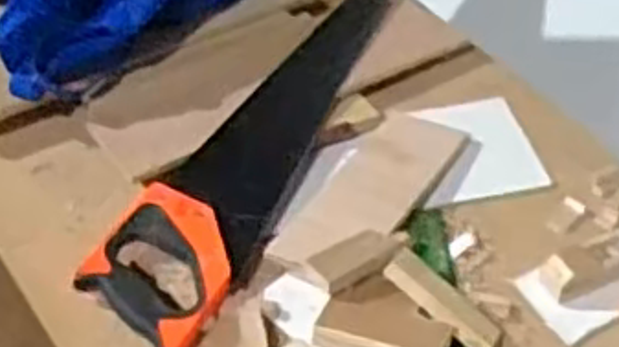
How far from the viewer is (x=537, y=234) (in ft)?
3.059

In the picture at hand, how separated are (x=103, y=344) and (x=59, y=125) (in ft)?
0.816

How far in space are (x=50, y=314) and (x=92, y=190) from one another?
0.124 meters

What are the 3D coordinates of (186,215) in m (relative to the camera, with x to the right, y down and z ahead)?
(-0.106, 0.036, 0.891)

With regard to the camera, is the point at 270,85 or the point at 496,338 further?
the point at 270,85

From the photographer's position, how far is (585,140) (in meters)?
1.021

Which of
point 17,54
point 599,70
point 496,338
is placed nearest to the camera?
point 496,338

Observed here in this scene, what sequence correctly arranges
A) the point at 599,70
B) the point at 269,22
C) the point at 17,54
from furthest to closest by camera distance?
1. the point at 599,70
2. the point at 269,22
3. the point at 17,54

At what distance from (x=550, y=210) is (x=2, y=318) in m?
1.020

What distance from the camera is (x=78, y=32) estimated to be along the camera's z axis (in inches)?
37.76

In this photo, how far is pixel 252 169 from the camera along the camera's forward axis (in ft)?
3.095

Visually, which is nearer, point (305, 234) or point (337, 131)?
point (305, 234)

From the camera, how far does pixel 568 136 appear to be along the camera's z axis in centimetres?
102.5

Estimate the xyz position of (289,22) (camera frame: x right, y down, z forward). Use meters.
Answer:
(-0.021, -0.155, 1.083)

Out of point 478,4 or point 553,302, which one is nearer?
point 553,302

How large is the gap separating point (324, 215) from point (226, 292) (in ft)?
0.391

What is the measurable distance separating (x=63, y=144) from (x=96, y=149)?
0.033 m

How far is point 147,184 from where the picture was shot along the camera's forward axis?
0.913 meters

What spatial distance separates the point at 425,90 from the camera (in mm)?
1040

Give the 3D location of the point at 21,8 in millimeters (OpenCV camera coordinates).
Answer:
(-259, -149, 937)

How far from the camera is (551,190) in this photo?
97.5 centimetres

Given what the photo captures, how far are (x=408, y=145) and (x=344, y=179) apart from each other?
7.8cm

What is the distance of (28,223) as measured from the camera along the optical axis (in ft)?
3.044
